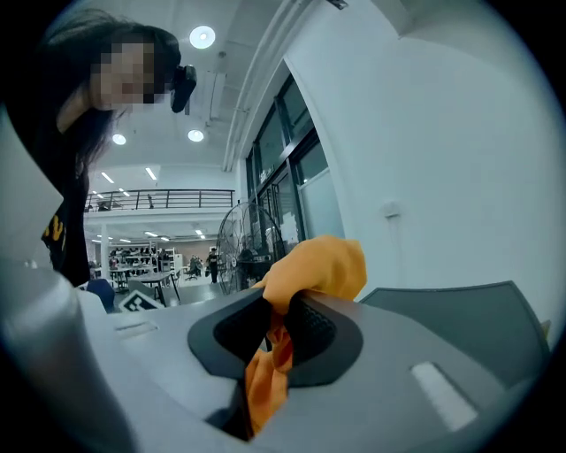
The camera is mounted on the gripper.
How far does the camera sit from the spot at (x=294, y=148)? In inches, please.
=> 74 in
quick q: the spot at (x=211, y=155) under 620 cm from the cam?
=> Yes
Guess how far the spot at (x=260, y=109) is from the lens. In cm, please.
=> 269 cm
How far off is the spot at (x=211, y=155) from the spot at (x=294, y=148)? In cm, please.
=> 420 cm
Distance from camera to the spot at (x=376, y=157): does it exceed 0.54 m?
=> Yes
